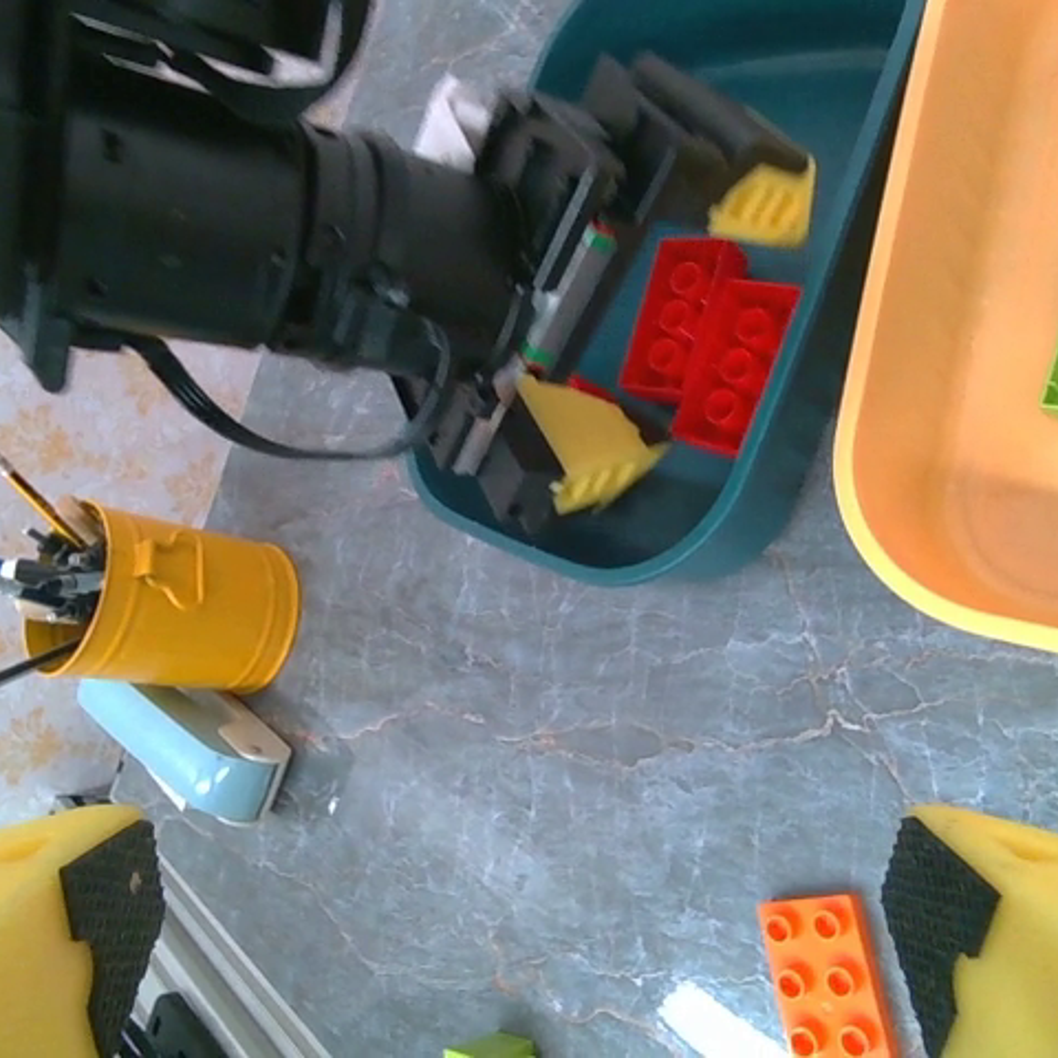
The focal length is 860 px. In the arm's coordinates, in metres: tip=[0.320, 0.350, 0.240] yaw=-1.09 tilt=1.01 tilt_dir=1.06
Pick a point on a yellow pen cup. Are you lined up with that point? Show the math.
Yellow pen cup: at (168, 596)
Spot straight below the gripper: (1010, 826)
Gap right in the image ≈ -0.344 m
Gap up in the image ≈ 0.107 m
Image right, in the arm's axes = (cos(yaw), sin(yaw)) = (cos(-1.09), sin(-1.09)) = (0.462, -0.887)
Image up, in the arm's axes = (-sin(yaw), cos(yaw)) = (0.887, 0.462)
Move = gap right × image right + gap up × image up = -0.344 × (0.462, -0.887) + 0.107 × (0.887, 0.462) = (-0.064, 0.355) m
Target = tip + move = (0.320, 0.350) + (-0.064, 0.355) = (0.256, 0.705) m
Distance to move = √((-0.064)² + 0.355²) = 0.361 m
Lined up (within 0.02 m)? 0.361 ≥ 0.02, so no
